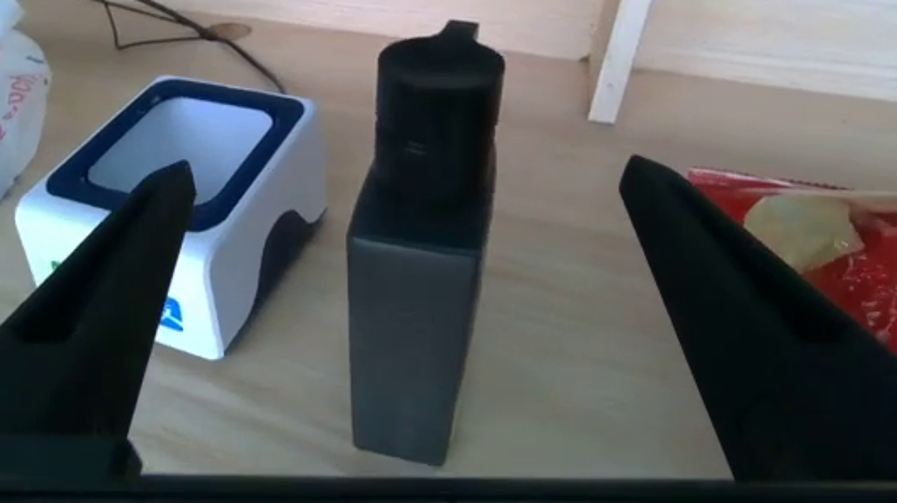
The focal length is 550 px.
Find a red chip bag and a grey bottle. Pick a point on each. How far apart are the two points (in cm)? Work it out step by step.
Red chip bag: at (830, 232), depth ≈ 19.4 cm
Grey bottle: at (414, 341), depth ≈ 14.9 cm
Difference in the image plane ≈ 15.4 cm
Depth difference = 19.4 − 14.9 = 4.5 cm
Straight-line distance = √(difference in the image plane² + depth difference²) = √(15.4² + 4.5²) = 16.0 cm
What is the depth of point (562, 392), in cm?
21.5
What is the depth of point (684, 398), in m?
0.212
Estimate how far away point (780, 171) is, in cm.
32.5
